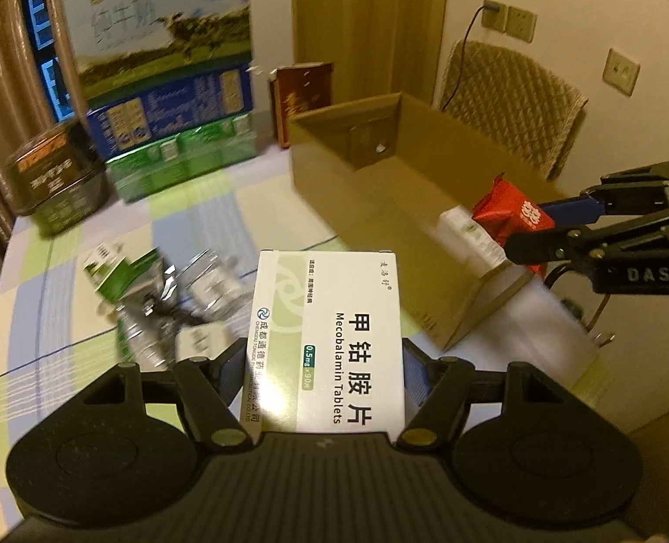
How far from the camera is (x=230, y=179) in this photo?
52.7 cm

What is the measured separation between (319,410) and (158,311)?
285 mm

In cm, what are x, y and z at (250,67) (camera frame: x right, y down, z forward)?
(-13.2, -32.5, 43.4)

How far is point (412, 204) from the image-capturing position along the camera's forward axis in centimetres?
49.2

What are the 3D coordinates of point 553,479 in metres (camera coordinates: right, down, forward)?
(0.041, 0.038, 0.041)

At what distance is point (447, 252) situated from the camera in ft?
0.837

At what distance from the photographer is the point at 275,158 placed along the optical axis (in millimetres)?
569

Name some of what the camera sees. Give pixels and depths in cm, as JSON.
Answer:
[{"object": "white Mecobalamin tablet box", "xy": [331, 336], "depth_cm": 14.1}, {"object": "dark tin", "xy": [55, 174], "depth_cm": 36.8}, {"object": "quilted chair", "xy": [514, 104], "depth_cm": 66.3}, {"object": "green pack", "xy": [115, 280], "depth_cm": 32.3}, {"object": "cardboard box", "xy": [374, 192], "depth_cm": 30.7}, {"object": "red-brown box", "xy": [302, 101], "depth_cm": 50.9}]

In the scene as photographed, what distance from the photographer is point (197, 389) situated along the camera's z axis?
8.0 cm

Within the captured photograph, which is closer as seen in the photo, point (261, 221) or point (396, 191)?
point (261, 221)

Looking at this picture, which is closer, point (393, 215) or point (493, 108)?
point (393, 215)

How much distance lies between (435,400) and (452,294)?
212 millimetres

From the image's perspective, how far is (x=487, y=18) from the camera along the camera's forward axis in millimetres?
623

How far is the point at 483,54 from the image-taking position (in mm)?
668

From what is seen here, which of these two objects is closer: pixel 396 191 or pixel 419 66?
pixel 396 191

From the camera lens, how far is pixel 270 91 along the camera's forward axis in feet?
1.686

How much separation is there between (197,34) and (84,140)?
256mm

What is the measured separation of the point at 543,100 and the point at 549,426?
2.713ft
